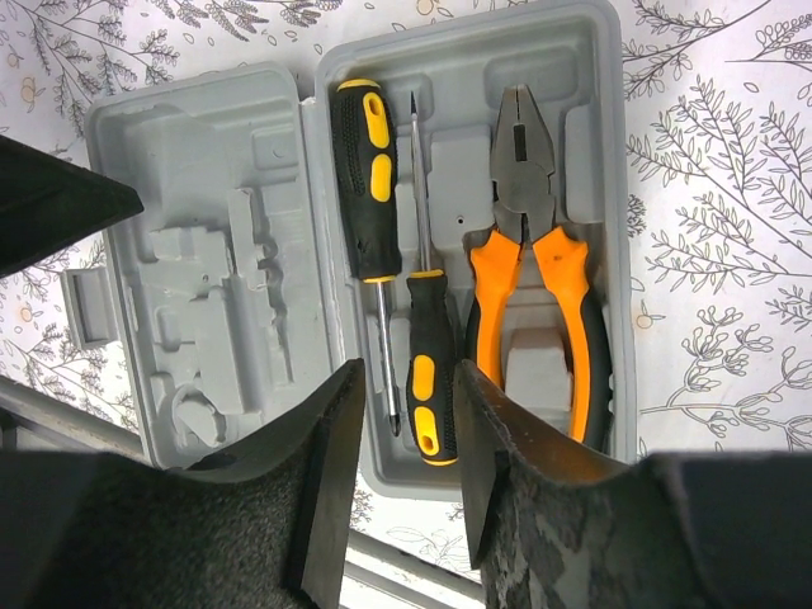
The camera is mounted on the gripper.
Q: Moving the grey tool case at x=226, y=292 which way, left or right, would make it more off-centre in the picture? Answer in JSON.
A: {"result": "left"}
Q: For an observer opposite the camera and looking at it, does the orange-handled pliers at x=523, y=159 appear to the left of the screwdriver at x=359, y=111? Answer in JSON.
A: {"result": "yes"}
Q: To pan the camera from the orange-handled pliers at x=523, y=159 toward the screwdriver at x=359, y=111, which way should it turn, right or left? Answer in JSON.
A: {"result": "left"}
